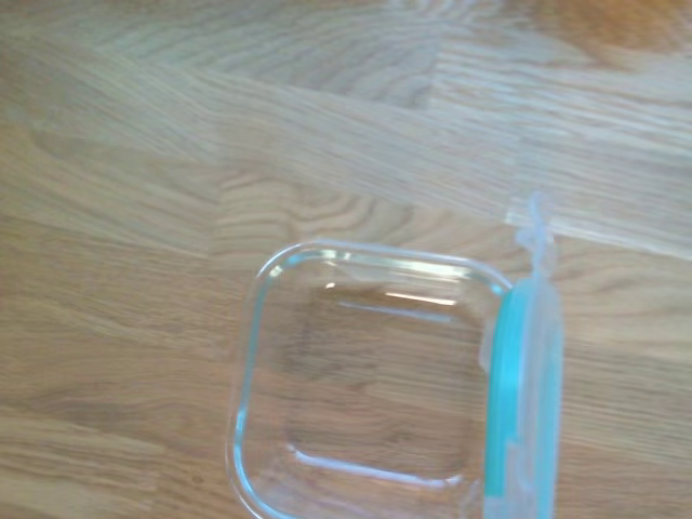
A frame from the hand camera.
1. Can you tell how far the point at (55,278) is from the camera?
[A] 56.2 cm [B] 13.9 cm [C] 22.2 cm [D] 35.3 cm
D
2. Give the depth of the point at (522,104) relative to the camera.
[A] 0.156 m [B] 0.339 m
B
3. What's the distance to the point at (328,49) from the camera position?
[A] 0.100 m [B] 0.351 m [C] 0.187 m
B
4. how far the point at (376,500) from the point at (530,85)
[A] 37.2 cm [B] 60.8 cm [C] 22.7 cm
C
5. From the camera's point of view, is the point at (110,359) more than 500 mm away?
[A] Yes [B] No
B
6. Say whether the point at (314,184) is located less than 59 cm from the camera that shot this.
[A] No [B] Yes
B
